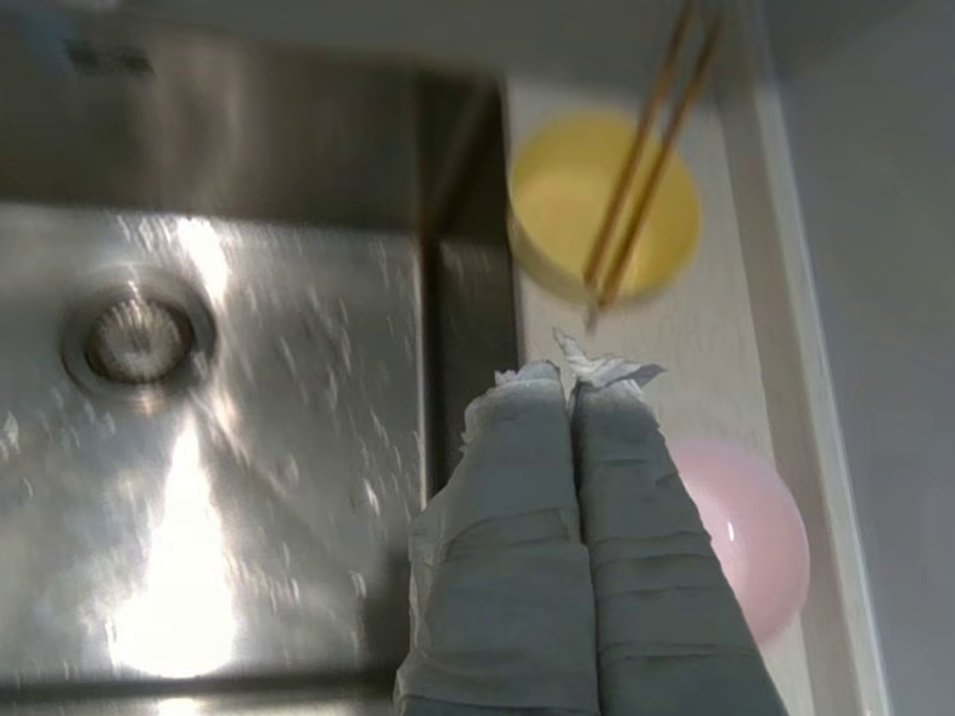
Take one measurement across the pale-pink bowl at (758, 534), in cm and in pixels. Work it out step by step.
Actual size ≈ 10.4 cm
Opposite edges: (714, 438), (796, 616)
Size in pixels = sqrt((796 - 714)^2 + (616 - 438)^2) = 196 px
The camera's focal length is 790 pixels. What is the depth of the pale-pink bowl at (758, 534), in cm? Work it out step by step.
Depth = focal length * actual size / size in pixels = 790 * 10.4 / 196 = 41.9 cm
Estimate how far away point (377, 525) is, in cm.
63.5
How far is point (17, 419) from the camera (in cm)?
59.4
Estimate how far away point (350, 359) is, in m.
0.675
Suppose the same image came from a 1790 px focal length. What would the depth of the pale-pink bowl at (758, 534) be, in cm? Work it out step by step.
Depth = focal length * actual size / size in pixels = 1790 * 10.4 / 196 = 95.0 cm
